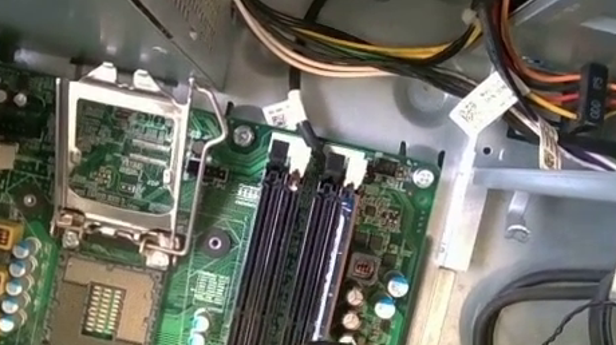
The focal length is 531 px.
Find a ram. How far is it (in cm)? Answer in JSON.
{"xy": [335, 256], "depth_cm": 18.8}
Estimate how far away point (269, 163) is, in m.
0.193
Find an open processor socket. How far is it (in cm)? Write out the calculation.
Pixel: (118, 309)
Edge pixels: (54, 303), (155, 323)
Size in pixels = √((155 - 54)² + (323 - 303)²) = 103 px
Physical size ≈ 4.1 cm
Distance from the camera = focal length · physical size / size in pixels = 531 · 4.1 / 103 = 21.1 cm
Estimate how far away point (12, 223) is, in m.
0.205
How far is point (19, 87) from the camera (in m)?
0.205
